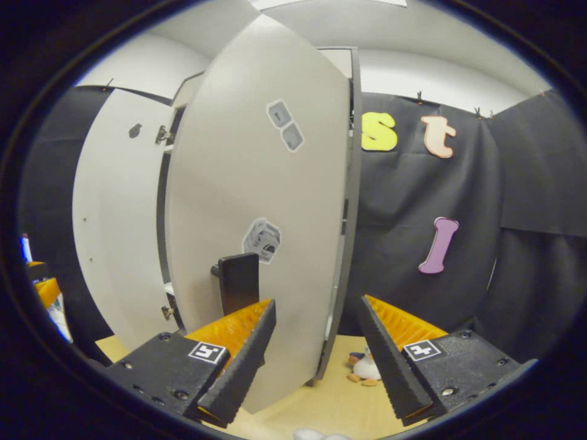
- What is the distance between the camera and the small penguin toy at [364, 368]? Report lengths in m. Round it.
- That's 0.42 meters.
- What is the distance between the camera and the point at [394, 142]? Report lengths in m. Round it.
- That's 0.76 meters.
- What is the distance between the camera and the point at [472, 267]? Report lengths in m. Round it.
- That's 0.60 meters.
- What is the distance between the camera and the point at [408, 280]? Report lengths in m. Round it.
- That's 0.74 meters.
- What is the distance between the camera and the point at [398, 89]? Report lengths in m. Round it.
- That's 0.73 meters.
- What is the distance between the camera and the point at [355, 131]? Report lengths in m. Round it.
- That's 0.28 meters.
